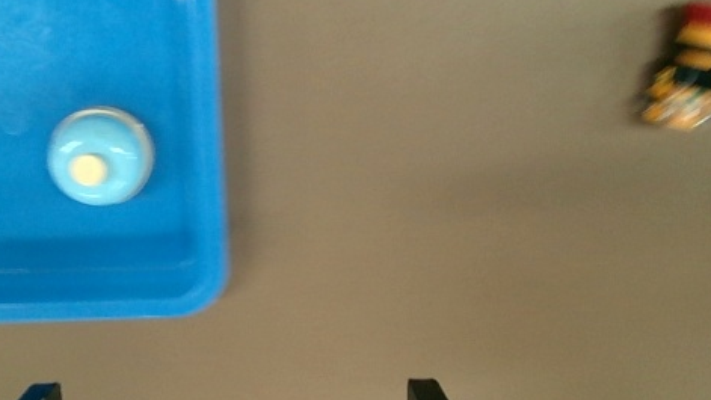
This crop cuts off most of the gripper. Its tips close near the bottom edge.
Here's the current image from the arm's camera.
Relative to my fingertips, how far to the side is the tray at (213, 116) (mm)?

Left 24 mm

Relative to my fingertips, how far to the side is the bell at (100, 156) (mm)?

Left 91 mm

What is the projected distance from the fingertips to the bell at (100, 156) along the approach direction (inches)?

7.7 in

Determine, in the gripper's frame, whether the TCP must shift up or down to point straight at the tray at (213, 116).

Up

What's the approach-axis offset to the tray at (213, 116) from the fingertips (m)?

0.206 m

